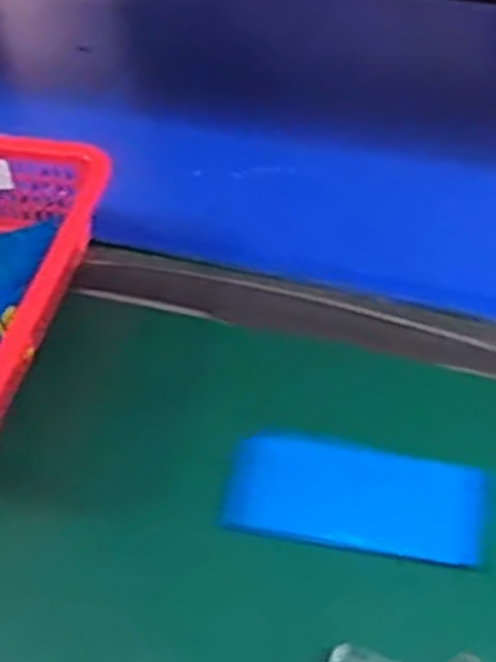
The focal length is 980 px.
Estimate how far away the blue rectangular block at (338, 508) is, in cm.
48.5
